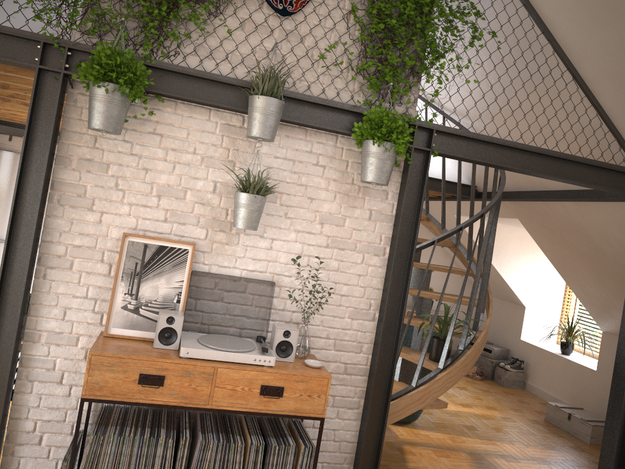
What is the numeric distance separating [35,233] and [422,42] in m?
2.53

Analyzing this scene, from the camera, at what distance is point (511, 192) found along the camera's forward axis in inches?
224

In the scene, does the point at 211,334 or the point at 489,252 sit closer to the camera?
the point at 211,334

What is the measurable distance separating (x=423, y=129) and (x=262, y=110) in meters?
1.10

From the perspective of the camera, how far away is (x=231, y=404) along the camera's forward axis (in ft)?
9.30

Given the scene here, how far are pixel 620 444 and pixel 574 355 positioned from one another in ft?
11.3

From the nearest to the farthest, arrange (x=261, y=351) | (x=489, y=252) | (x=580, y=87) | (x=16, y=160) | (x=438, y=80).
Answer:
(x=261, y=351), (x=438, y=80), (x=580, y=87), (x=489, y=252), (x=16, y=160)

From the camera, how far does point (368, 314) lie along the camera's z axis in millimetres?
3488

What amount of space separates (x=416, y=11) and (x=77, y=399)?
10.2 ft

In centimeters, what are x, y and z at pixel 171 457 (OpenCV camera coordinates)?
(-73, 126, 279)

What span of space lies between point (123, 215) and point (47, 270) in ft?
1.66

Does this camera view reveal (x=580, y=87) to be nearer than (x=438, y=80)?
No

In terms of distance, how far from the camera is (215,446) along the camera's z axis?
112 inches

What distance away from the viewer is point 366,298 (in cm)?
348

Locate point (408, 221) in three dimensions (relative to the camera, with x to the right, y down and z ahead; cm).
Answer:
(62, 7, 350)

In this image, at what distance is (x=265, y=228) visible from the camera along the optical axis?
3320 mm

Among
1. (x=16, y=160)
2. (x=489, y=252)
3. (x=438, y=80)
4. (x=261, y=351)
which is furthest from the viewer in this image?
(x=16, y=160)

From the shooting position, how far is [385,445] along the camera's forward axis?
15.1 feet

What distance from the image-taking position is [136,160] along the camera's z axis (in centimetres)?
313

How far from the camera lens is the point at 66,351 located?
307cm

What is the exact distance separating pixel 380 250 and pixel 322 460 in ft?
4.54

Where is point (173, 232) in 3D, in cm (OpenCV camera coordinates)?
(-82, 12, 319)
